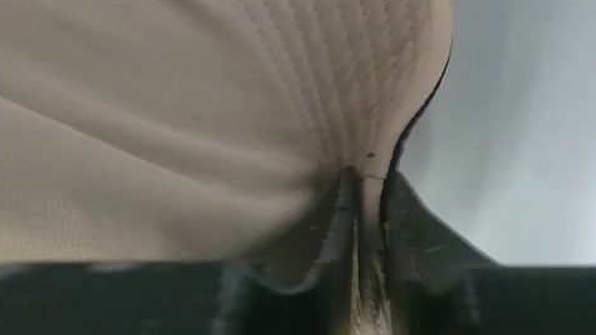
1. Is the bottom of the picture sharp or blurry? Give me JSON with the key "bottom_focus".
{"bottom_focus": "blurry"}
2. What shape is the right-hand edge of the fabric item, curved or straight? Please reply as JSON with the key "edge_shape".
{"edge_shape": "curved"}
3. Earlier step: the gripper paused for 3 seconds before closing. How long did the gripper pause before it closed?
3 seconds
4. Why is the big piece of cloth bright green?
It's beige, not green.
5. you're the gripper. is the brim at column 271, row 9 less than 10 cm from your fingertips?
Yes.
